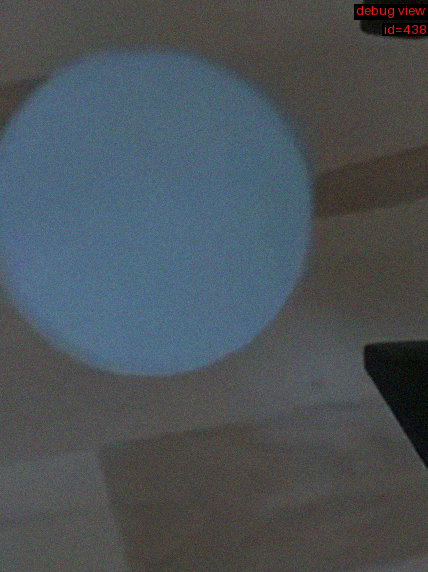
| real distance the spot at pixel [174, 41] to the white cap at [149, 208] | 74 millimeters. |
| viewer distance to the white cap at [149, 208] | 106 millimeters. |
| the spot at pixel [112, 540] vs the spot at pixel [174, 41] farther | The spot at pixel [112, 540]. |
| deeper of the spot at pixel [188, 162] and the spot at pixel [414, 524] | The spot at pixel [414, 524]. |
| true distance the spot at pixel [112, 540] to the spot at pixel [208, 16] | 138 millimeters. |
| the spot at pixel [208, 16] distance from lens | 163 millimeters. |
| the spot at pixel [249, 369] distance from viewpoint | 181 millimeters. |
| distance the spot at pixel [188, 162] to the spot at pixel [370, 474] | 115 millimeters. |
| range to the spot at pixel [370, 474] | 184 millimeters. |
